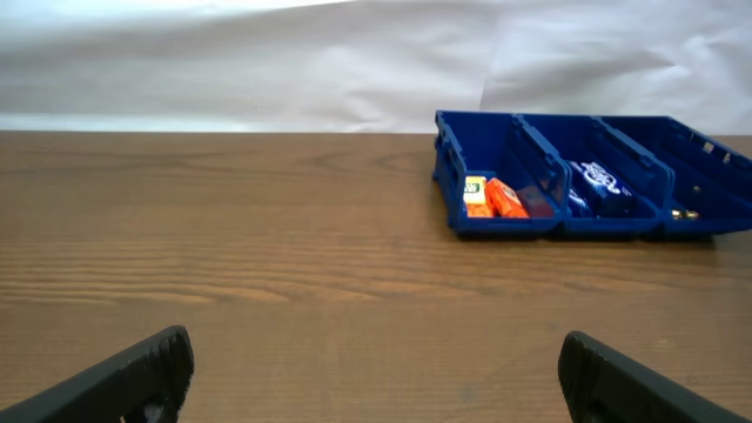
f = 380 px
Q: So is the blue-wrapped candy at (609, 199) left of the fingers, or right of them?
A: Right, that's it.
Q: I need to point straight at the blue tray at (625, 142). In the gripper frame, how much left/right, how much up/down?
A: You'd move 0.255 meters right and 0.040 meters down.
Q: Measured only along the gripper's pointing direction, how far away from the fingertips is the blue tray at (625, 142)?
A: 0.343 meters.
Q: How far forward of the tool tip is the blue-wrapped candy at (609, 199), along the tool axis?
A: Something like 0.289 meters.
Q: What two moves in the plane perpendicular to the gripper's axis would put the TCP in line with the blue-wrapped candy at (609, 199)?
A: Move 0.223 meters right and 0.083 meters down.
